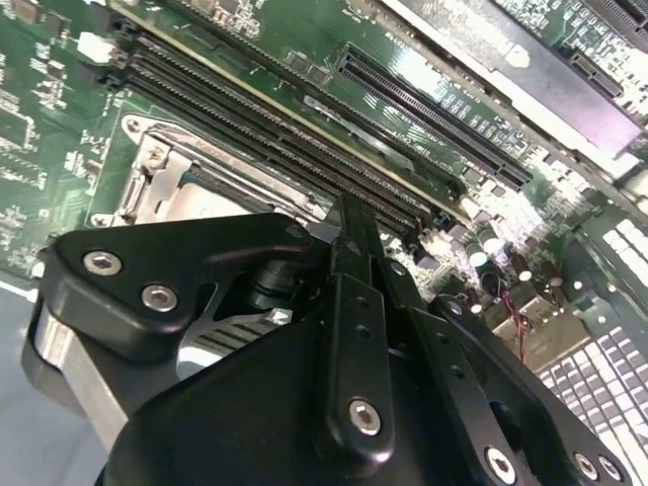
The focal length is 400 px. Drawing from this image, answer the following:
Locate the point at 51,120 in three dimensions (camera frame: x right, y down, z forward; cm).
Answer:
(-11.3, -5.0, 16.6)

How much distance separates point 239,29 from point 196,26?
0.049ft

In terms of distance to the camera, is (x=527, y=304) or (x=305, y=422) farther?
(x=527, y=304)

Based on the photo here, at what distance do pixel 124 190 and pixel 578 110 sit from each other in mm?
174

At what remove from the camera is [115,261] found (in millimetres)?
73

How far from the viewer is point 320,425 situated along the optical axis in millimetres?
61

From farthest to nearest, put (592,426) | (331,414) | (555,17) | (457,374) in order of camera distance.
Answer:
(592,426)
(555,17)
(457,374)
(331,414)

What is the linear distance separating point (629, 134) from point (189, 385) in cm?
10.3

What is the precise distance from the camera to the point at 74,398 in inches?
2.99

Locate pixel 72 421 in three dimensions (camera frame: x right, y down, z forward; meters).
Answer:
(-0.119, 0.086, 0.188)

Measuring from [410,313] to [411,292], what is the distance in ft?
0.05

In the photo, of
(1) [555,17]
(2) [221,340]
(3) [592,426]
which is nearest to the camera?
(1) [555,17]

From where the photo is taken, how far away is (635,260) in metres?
0.15

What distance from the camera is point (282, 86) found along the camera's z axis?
151 millimetres

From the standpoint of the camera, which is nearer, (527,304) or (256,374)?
(256,374)

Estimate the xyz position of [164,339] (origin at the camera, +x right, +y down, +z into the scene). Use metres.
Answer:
(-0.027, 0.017, 0.068)

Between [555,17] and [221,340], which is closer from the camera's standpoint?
[555,17]

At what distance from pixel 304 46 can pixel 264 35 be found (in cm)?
1.5

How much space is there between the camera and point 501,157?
0.16 meters

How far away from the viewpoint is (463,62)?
0.08 metres

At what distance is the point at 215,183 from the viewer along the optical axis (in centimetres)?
17.5

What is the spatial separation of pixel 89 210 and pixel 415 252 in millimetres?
156

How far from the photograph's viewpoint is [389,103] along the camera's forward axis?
15.0 cm
